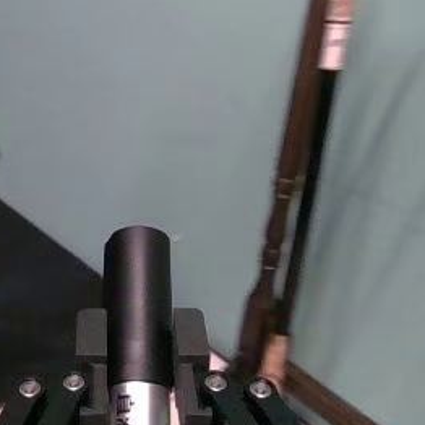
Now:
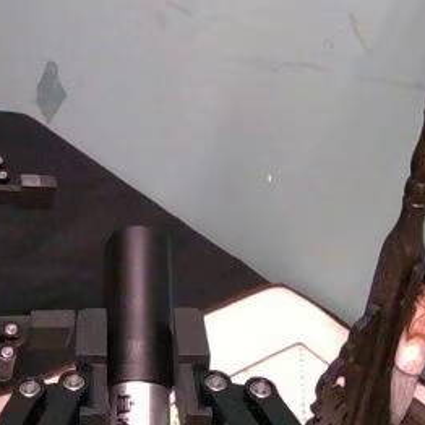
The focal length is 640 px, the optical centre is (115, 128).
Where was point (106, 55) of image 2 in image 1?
[37, 122]
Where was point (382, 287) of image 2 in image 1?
[246, 337]
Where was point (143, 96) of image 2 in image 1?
[69, 161]
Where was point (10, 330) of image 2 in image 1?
out of view
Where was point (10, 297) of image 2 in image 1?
out of view
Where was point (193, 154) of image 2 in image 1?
[112, 215]
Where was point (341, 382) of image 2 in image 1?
hidden
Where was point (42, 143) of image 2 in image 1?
out of view
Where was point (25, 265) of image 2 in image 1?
out of view
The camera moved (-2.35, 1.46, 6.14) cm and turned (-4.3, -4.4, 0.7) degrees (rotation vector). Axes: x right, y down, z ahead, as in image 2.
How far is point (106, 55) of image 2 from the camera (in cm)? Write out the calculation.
In image 1: (37, 122)
Lens distortion: small
With the camera's turn undone = (37, 122) rotated by (4.3, 4.4, -0.7) degrees = (86, 75)
Shift in x = 86 - 106 = -20 px
Pixels from centre = 86 - 115 = -29 px
Depth = (focal length * move right - pixels from centre * move ahead) / shift = (640 * (-2.35) - (-29) * 6.14) / (-20) = (-1504 - (-178.06)) / (-20) = -1325.94 / (-20) = 66.3 cm
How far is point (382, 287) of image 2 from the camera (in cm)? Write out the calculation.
In image 1: (246, 337)
Lens distortion: small
With the camera's turn undone = (246, 337) rotated by (4.3, 4.4, -0.7) degrees = (297, 286)
Shift in x = 297 - 382 = -85 px
Pixels from centre = 297 - 115 = 182 px
Depth = (focal length * move right - pixels from centre * move ahead) / shift = (640 * (-2.35) - 182 * 6.14) / (-85) = (-1504 - 1117.48) / (-85) = -2621.48 / (-85) = 30.8 cm
